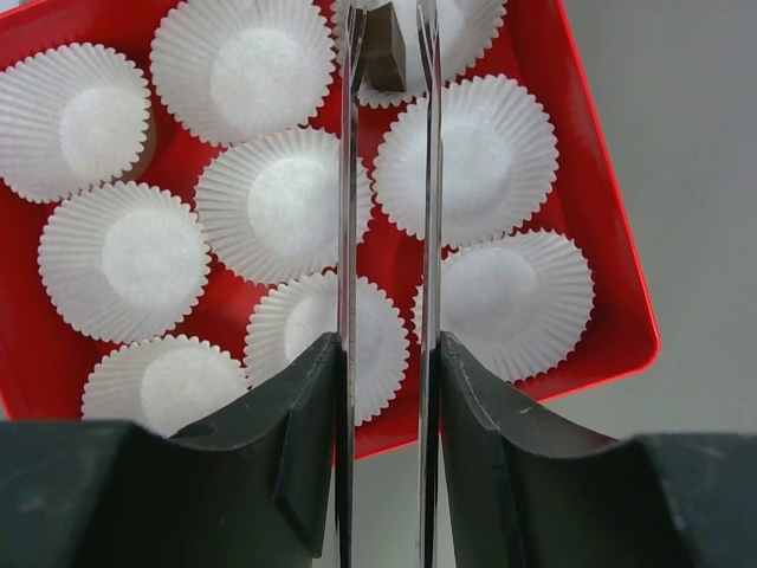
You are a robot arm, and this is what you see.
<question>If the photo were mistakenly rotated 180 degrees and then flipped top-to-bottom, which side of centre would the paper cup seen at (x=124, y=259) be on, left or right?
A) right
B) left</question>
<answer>A</answer>
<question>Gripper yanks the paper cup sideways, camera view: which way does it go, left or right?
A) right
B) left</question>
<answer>A</answer>
